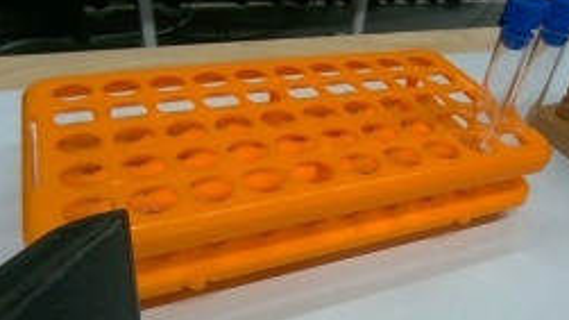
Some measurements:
| the orange rack real-world length (inches) | 9 |
| the orange rack distance from viewpoint (inches) | 8 |
